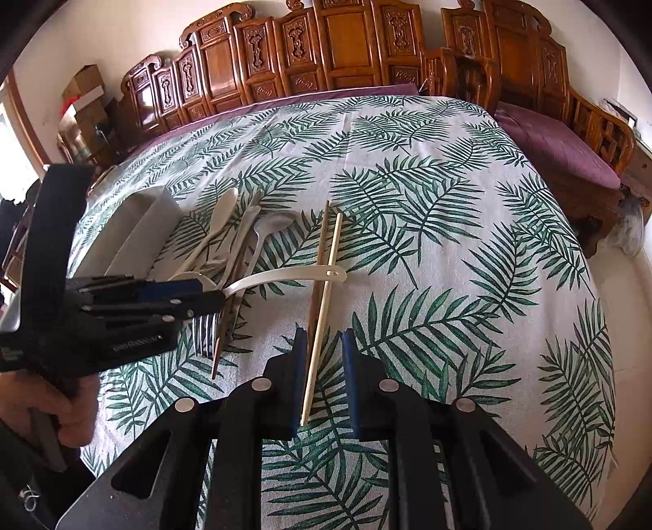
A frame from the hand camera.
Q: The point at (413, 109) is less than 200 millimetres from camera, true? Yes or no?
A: no
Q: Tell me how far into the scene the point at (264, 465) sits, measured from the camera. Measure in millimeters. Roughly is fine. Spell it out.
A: one hundred thirty-one millimetres
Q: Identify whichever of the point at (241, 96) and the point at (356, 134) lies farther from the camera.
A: the point at (241, 96)
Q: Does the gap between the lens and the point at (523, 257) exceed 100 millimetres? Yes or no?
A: yes
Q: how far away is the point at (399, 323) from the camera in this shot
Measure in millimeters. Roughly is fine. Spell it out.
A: one hundred seventy-six millimetres
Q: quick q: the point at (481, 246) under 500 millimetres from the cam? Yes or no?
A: yes
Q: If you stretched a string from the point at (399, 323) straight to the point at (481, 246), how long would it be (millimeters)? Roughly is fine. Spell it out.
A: one hundred thirteen millimetres
